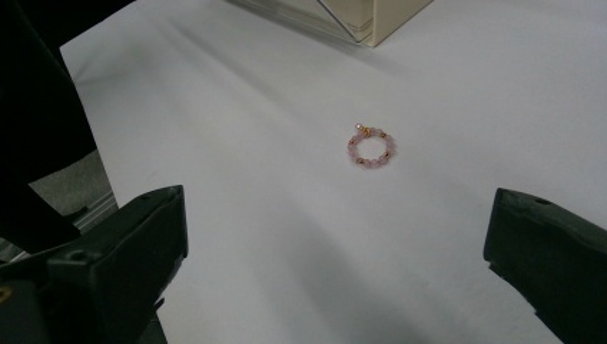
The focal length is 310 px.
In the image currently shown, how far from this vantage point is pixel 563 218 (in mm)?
67

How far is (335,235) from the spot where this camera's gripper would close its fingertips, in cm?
5.5

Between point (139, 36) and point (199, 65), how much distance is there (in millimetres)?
155

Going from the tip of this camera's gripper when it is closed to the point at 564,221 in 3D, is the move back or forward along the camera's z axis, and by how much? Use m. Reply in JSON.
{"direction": "back", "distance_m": 0.046}

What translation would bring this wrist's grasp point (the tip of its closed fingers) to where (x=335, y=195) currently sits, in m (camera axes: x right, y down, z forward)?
(0.009, 0.007, 0.062)

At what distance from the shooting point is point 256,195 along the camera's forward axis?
0.19 metres

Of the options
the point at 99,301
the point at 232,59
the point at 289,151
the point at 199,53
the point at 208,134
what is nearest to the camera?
the point at 99,301

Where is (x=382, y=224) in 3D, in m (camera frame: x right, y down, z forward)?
(0.040, 0.026, 0.156)

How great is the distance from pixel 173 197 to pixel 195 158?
0.540ft

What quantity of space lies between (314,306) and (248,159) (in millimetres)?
106

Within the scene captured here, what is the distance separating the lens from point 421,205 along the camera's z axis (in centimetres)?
15.4

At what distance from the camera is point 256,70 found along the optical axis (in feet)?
0.88

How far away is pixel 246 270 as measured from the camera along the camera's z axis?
166 millimetres

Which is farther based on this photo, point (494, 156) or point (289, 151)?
point (289, 151)

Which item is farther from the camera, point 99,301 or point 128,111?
point 128,111

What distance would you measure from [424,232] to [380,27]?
154mm

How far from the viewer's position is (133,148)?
263mm

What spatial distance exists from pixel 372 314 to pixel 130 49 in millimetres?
407

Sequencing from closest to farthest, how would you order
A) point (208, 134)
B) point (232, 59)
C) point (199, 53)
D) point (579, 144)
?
point (579, 144) < point (208, 134) < point (232, 59) < point (199, 53)

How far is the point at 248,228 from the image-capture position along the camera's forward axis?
0.18 meters

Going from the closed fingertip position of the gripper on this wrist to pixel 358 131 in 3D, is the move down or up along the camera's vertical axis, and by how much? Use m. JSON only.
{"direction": "up", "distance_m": 0.032}

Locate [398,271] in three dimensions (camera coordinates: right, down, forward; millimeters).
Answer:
(43, 45, 141)

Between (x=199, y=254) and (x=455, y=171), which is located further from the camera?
(x=199, y=254)

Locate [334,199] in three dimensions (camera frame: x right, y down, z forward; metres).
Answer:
(0.017, 0.016, 0.173)

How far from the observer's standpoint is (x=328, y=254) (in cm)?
15.6

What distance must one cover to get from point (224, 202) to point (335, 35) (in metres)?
0.17

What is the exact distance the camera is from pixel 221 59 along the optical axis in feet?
0.98
